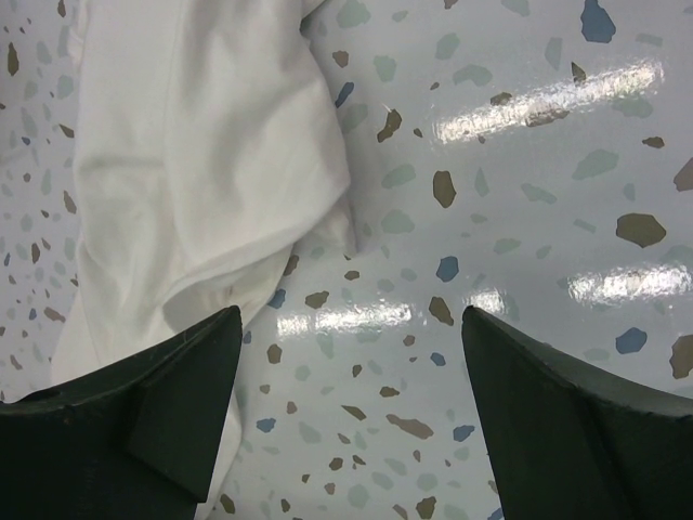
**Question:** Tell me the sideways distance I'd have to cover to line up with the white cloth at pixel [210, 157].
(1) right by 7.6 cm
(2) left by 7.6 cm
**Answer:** (2)

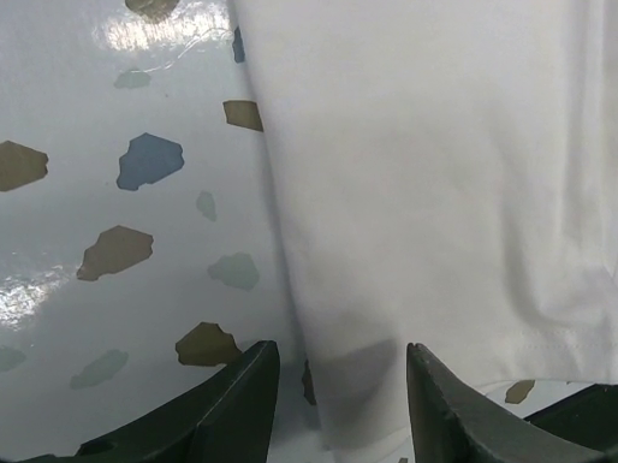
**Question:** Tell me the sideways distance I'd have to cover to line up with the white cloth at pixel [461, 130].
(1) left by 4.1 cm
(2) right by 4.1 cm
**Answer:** (2)

